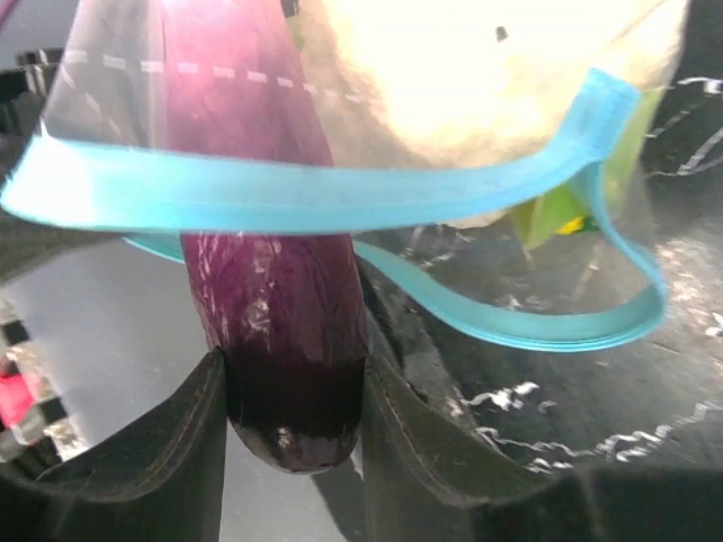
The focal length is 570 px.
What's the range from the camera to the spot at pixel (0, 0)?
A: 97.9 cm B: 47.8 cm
B
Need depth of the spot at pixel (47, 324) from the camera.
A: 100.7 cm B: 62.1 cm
B
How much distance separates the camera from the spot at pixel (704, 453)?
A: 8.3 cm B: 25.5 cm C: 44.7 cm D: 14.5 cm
B
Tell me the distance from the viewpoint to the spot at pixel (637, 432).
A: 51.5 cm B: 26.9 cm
B
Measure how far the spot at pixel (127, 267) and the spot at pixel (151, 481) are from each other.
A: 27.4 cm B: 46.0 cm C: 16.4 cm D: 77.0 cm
B
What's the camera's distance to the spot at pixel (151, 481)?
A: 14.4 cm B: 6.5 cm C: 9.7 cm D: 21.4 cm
B
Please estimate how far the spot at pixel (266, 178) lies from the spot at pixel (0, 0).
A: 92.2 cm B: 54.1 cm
B
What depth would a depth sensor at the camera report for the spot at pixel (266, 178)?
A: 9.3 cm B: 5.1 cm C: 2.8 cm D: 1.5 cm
A
